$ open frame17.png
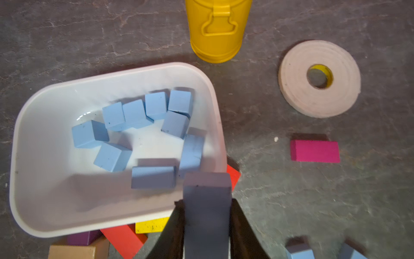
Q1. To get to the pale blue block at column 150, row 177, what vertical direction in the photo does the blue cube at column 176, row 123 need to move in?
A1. Down.

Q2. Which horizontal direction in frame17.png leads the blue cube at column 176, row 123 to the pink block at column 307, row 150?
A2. Right.

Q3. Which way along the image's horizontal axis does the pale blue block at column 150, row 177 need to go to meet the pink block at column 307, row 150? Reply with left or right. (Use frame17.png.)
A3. Right.

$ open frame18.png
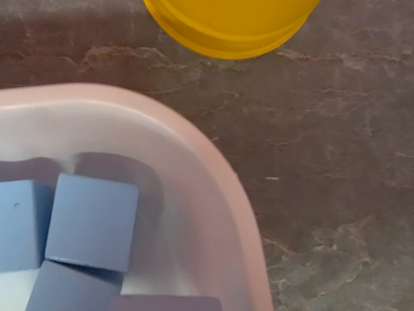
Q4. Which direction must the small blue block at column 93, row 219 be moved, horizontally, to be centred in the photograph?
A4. Right.

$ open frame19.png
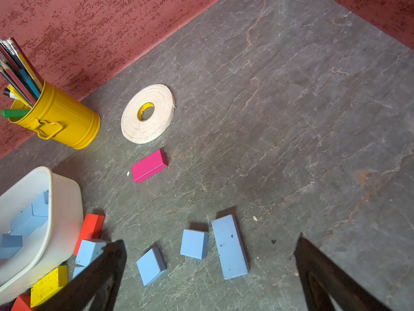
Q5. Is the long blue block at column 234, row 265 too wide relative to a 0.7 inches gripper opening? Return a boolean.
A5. True

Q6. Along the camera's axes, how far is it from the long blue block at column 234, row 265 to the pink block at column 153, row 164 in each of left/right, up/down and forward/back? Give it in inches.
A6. Left: 4.7 inches / up: 3.9 inches / forward: 3.6 inches.

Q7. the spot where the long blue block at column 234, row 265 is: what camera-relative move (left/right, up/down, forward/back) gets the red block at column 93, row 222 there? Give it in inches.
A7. Right: 8.7 inches / down: 0.4 inches / back: 3.7 inches.

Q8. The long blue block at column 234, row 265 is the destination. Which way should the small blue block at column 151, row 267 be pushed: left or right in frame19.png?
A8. Right.

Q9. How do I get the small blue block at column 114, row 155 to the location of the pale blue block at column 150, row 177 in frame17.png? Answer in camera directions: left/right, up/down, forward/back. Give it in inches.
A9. Right: 1.8 inches / down: 1.2 inches / forward: 0.3 inches.

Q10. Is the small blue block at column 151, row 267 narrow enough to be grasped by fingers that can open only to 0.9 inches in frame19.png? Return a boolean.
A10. False

